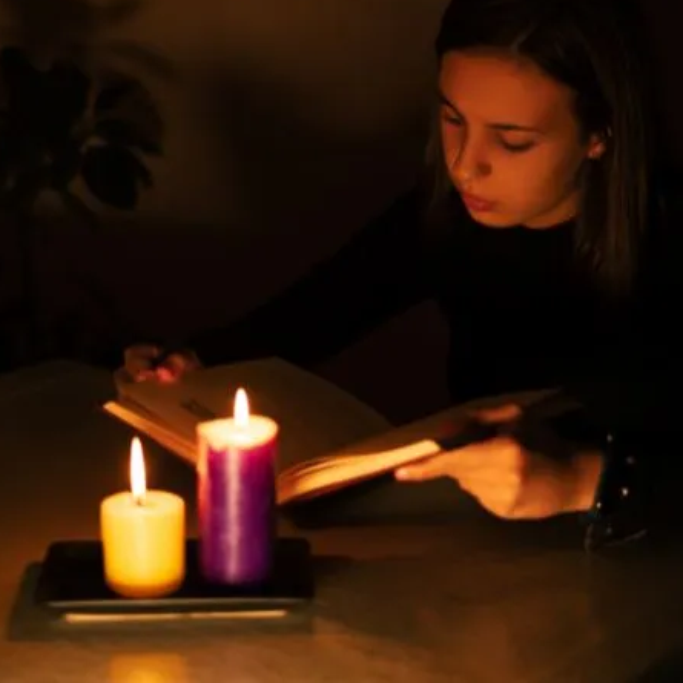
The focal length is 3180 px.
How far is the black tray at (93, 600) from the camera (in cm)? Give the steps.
Edge pixels: (35, 586), (314, 581)
Physical size ≈ 19.3 cm
Size in the image = √((314 - 35)² + (586 - 581)²) = 279 px
Distance = focal length · physical size / size in the image = 3180 · 19.3 / 279 = 220.0 cm
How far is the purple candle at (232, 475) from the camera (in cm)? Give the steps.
Edge pixels: (238, 389), (238, 586)
Physical size ≈ 13.7 cm
Size in the image = 586 - 389 = 197 px
Distance = focal length · physical size / size in the image = 3180 · 13.7 / 197 = 221.1 cm
